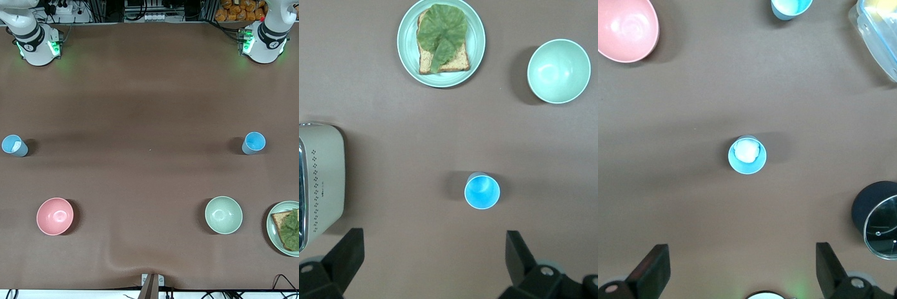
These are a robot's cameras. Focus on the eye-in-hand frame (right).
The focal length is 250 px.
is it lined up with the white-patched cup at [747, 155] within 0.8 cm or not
no
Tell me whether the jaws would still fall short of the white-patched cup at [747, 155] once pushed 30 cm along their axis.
yes
